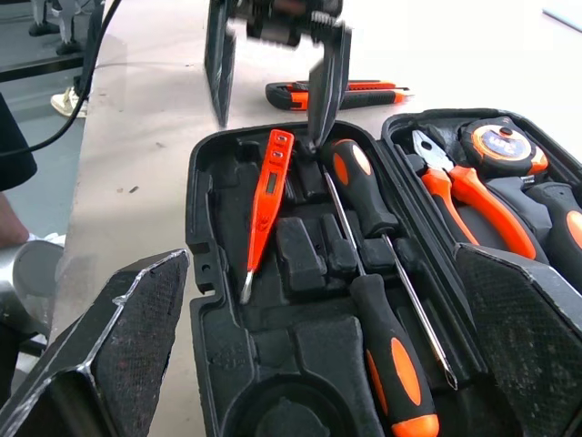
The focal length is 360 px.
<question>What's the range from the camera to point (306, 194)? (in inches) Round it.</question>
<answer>10 inches</answer>
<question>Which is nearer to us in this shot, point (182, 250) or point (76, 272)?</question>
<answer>Point (182, 250)</answer>
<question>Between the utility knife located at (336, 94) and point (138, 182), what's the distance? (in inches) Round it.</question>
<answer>6 inches</answer>
